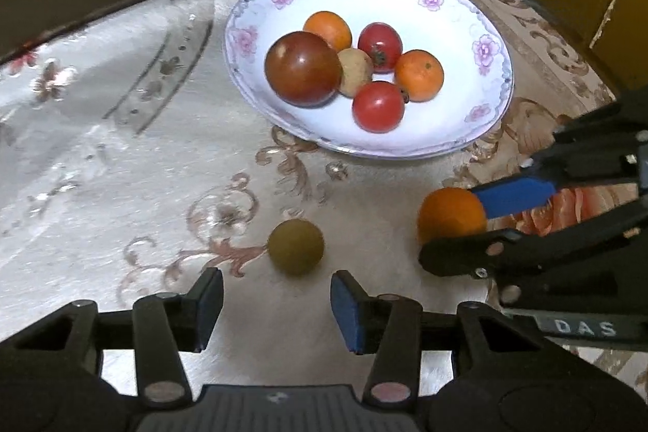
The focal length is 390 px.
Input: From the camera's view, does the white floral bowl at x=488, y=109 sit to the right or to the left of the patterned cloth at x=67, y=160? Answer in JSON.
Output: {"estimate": "right"}
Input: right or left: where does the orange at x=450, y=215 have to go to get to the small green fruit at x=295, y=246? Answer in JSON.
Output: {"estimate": "left"}
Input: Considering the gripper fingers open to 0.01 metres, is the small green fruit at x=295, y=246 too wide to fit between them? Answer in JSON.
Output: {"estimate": true}
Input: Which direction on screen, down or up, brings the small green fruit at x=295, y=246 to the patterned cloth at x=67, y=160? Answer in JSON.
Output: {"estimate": "up"}
